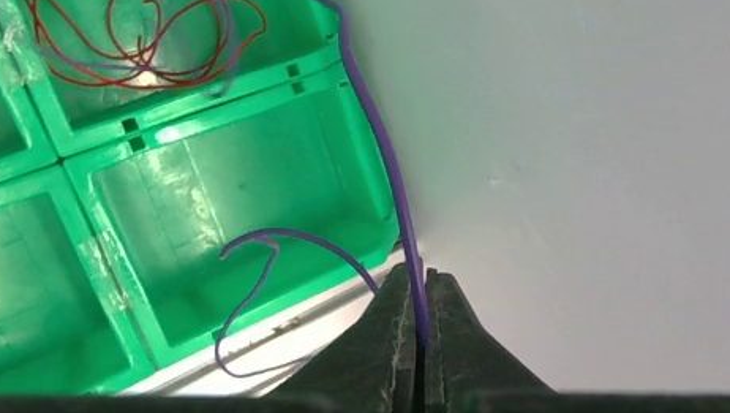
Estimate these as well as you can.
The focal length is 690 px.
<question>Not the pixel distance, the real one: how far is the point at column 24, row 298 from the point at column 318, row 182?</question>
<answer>approximately 18.9 cm</answer>
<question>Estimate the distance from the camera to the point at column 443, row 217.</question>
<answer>approximately 45.0 cm</answer>
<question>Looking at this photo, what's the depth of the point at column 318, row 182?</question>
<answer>approximately 47.7 cm</answer>
